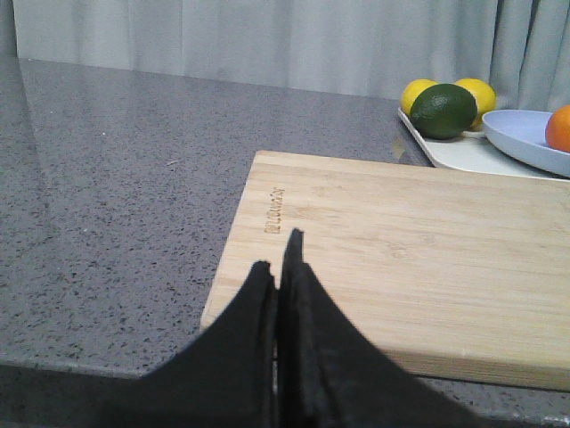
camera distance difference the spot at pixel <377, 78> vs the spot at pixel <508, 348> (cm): 55.1
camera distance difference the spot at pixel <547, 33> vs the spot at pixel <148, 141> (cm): 24.5
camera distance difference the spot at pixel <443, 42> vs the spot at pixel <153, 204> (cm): 39.6
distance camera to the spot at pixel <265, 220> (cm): 28.9
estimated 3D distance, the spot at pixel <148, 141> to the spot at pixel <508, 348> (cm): 37.6
